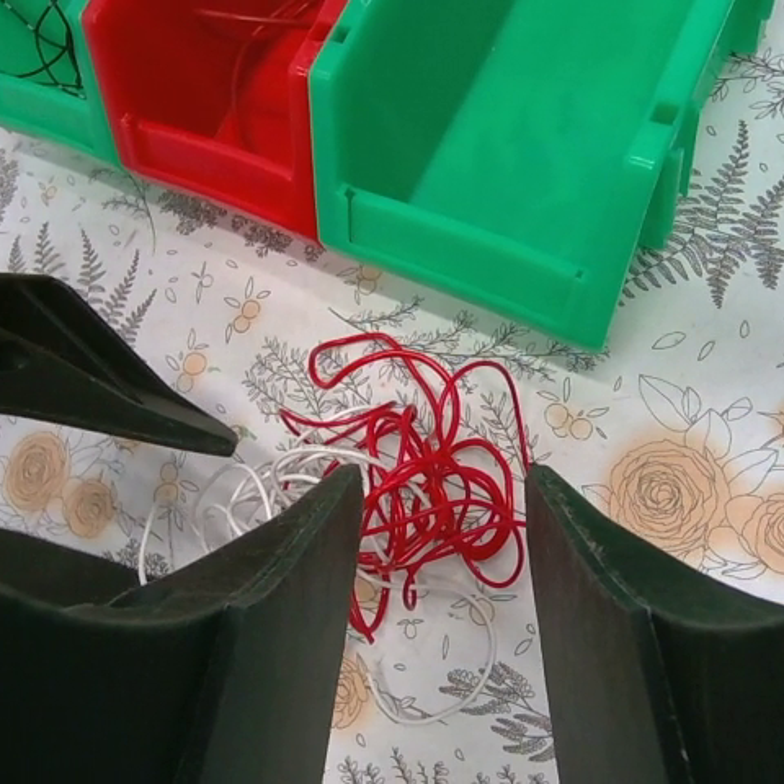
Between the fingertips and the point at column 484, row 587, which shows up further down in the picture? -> The point at column 484, row 587 is further down in the picture.
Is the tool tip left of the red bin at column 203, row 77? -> No
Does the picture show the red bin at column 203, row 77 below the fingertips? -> No.
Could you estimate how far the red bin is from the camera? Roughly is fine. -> Its depth is about 31 cm.
